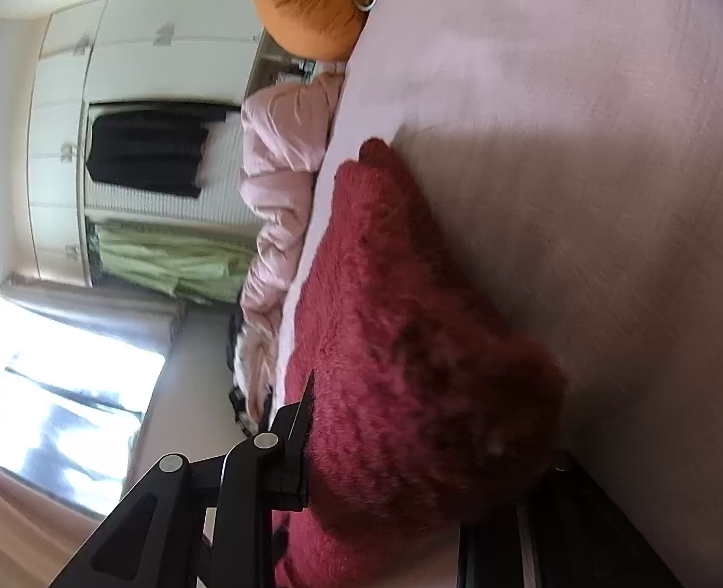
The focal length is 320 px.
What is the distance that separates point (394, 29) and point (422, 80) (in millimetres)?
173

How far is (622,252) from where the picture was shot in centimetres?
4.7

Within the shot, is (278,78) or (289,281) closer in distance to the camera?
(289,281)

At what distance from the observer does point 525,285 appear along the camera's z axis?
76 mm

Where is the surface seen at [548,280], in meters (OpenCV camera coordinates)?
(0.046, -0.003, 0.068)

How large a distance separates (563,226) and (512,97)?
5.3 centimetres

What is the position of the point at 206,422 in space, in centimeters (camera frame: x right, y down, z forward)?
(-73.6, 60.4, 128.6)

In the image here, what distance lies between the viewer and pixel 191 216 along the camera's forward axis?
1572 mm

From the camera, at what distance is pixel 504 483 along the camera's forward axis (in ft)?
0.172

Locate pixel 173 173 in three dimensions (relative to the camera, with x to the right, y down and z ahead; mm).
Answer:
(-987, -634, 1373)

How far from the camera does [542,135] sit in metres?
0.070

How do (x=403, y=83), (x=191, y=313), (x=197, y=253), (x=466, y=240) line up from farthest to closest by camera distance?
1. (x=191, y=313)
2. (x=197, y=253)
3. (x=403, y=83)
4. (x=466, y=240)

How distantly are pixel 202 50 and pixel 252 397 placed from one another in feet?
5.450

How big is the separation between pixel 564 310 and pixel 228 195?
1.771 metres

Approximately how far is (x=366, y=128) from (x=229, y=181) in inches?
58.36

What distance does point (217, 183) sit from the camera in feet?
4.972

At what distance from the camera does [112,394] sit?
1.244m

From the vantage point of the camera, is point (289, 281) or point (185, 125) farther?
point (185, 125)

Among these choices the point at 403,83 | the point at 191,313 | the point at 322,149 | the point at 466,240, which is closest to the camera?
the point at 466,240

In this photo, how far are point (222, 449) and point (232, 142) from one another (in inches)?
58.63

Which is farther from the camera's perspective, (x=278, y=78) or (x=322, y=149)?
(x=278, y=78)

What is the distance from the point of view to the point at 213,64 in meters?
1.148

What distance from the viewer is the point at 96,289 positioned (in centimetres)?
154.1
